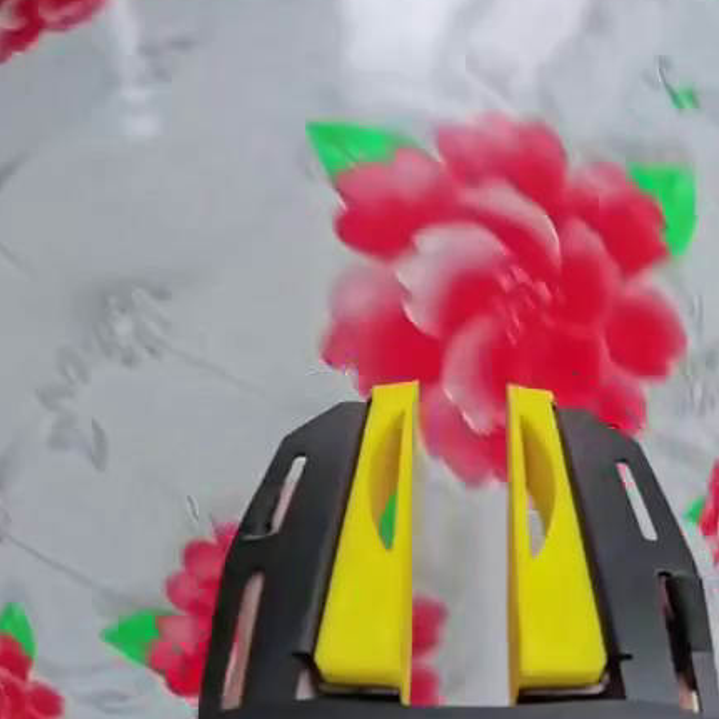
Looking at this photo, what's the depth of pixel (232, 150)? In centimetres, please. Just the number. 31.2
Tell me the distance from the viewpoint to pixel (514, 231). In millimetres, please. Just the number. 323
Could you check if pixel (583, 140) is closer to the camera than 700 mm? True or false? True.
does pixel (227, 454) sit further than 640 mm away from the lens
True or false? False.
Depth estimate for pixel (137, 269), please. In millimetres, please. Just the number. 295
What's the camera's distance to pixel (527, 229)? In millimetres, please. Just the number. 325
